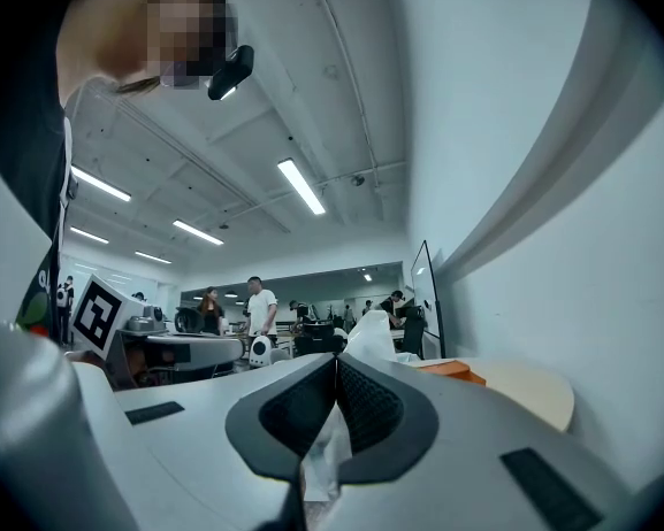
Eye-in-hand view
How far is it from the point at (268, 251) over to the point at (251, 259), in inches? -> roughly 23.4 in
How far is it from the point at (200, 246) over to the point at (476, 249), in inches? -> roughly 280.4 in
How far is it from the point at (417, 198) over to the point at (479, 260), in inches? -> roughly 50.5 in
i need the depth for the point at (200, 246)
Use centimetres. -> roughly 531.8 cm
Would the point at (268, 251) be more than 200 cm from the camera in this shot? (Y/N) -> Y
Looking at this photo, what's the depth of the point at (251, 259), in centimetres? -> roughly 463.0 cm
